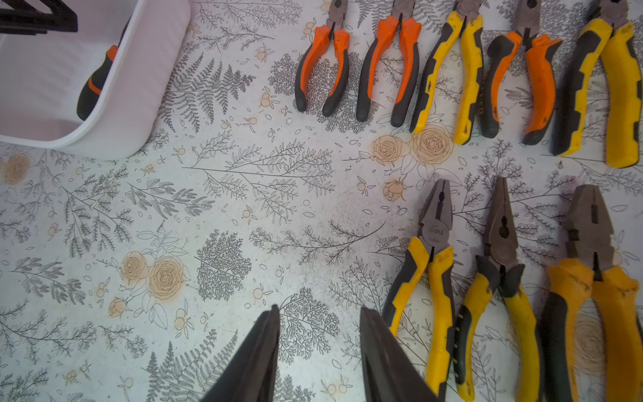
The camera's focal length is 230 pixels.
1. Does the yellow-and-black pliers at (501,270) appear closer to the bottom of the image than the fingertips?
No.
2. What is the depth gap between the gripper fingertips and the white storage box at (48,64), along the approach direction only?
About 24.2 cm.
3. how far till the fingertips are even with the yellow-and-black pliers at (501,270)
About 7.7 cm.
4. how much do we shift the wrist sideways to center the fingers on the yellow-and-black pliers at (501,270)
14.8 cm to the right.
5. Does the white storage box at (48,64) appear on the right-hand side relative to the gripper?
No.
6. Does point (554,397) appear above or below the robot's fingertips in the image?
Below.
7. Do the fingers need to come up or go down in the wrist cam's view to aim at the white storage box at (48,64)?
Up.
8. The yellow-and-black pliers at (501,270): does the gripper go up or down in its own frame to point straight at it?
Down.
